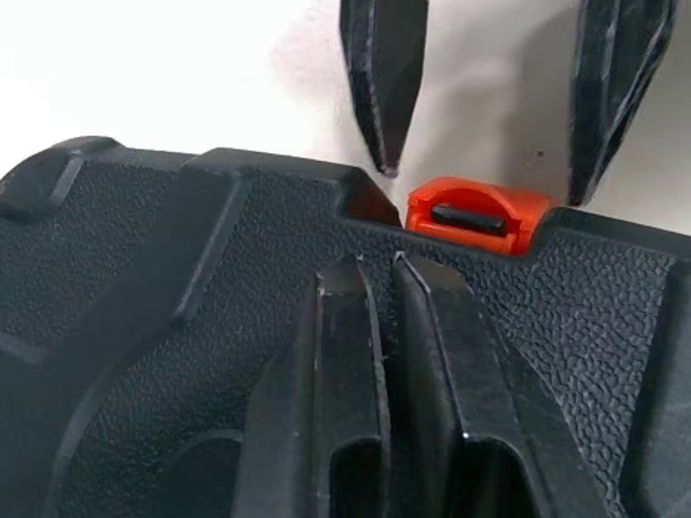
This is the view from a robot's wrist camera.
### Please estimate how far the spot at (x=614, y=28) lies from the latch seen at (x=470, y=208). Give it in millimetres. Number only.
44

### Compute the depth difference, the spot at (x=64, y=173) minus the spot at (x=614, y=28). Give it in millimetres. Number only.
31

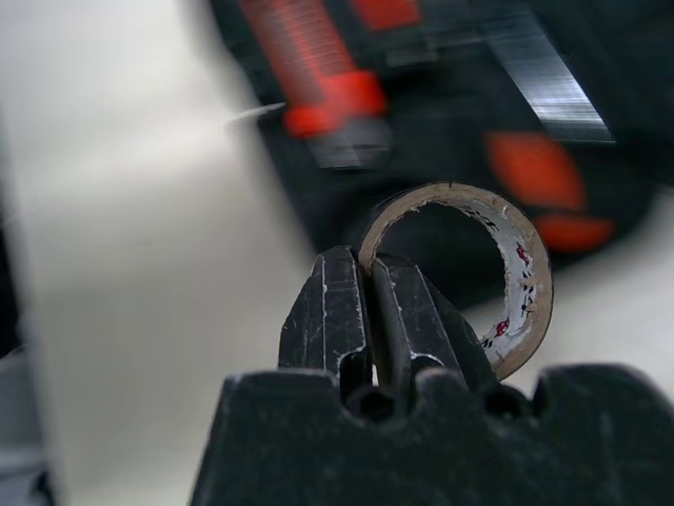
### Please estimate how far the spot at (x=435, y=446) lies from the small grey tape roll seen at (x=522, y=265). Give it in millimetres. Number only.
66

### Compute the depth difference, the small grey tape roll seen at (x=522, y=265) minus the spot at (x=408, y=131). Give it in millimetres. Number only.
-59

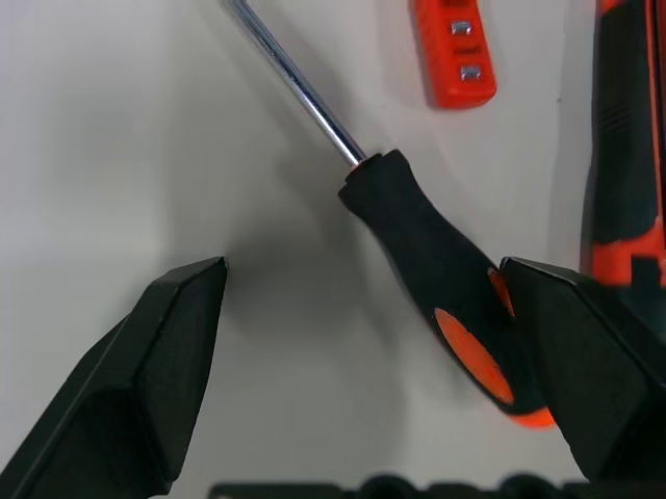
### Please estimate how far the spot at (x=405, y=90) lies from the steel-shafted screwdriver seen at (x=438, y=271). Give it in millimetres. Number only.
50

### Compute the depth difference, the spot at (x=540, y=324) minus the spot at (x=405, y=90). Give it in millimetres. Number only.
-28

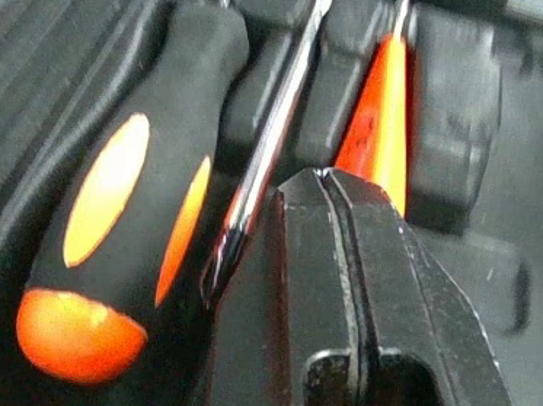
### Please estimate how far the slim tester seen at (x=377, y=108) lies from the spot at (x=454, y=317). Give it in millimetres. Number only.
64

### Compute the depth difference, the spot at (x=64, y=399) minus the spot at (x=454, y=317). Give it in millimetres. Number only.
39

